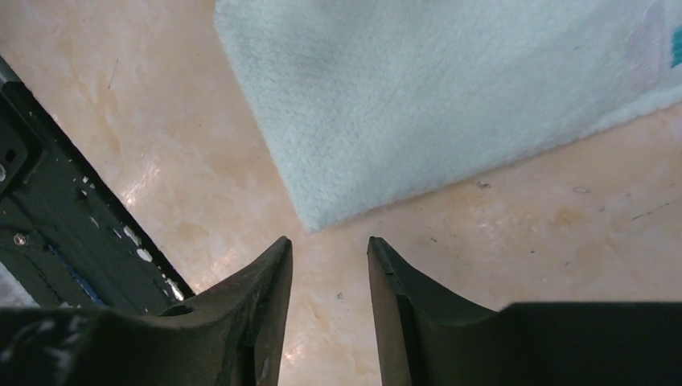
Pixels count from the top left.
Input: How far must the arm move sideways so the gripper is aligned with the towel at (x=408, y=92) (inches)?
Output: right: 1.4in
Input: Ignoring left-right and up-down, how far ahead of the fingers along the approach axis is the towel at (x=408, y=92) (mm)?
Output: 63mm
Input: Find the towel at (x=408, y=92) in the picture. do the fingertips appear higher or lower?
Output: lower
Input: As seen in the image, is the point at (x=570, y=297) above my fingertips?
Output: no
